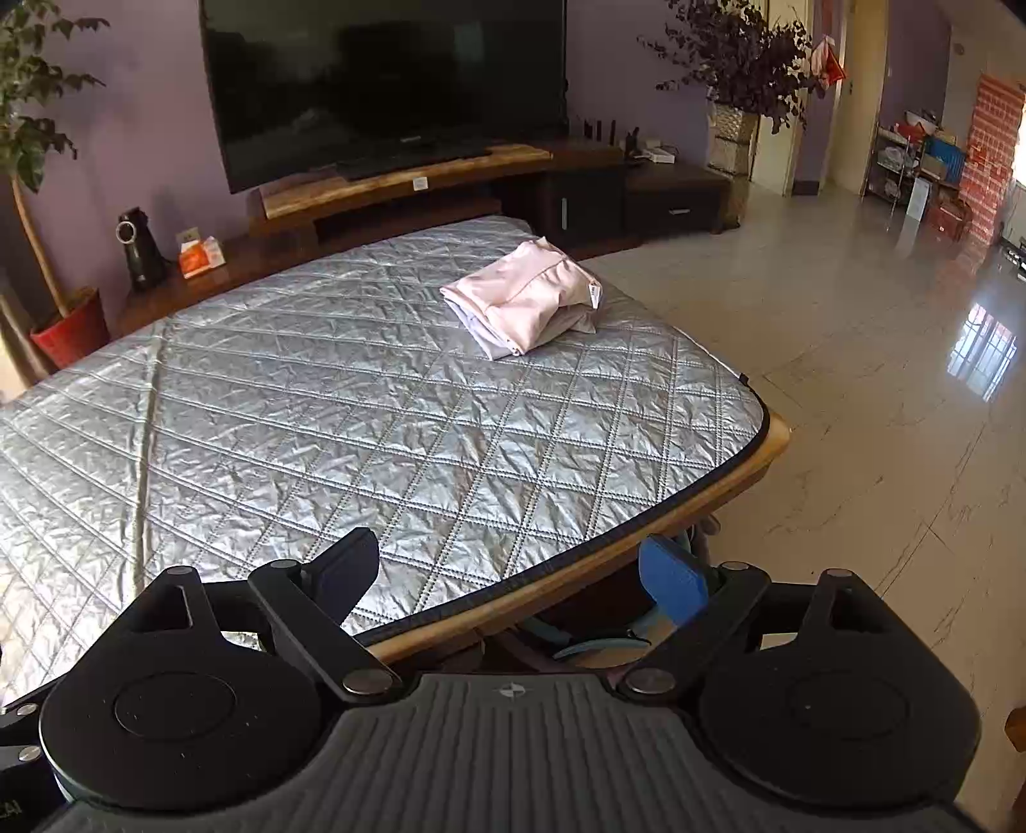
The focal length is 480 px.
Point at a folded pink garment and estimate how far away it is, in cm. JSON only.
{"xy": [528, 304], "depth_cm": 49.5}
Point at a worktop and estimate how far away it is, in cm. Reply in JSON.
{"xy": [757, 448], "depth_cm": 41.7}
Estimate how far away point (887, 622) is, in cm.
6.2
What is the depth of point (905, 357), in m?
1.216
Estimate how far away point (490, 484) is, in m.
0.395
